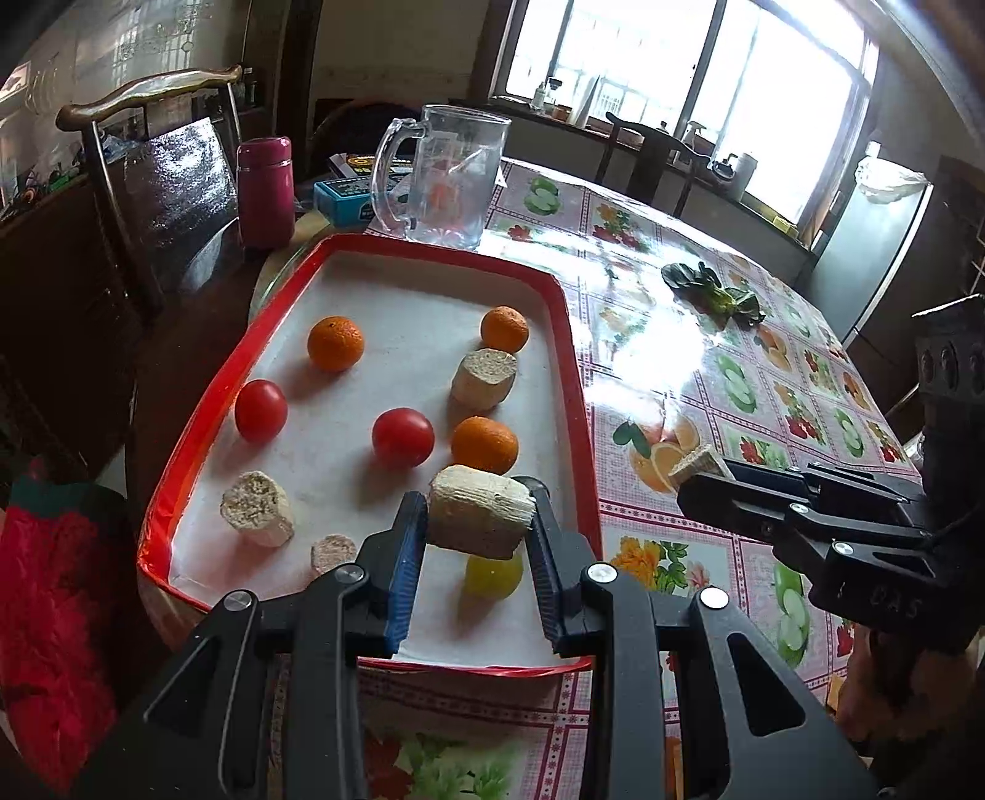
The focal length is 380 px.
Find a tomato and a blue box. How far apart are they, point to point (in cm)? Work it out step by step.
Tomato: at (401, 431), depth ≈ 18.2 cm
Blue box: at (343, 198), depth ≈ 35.4 cm
Difference in the image plane ≈ 26.1 cm
Depth difference = 35.4 - 18.2 = 17.2 cm
Total distance = √(difference in the image plane² + depth difference²) = √(26.1² + 17.2²) = 31.3 cm
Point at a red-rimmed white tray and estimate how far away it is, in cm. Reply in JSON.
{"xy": [418, 301], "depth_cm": 29.6}
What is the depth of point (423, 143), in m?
0.269
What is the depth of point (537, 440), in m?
0.229
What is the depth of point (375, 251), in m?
0.309
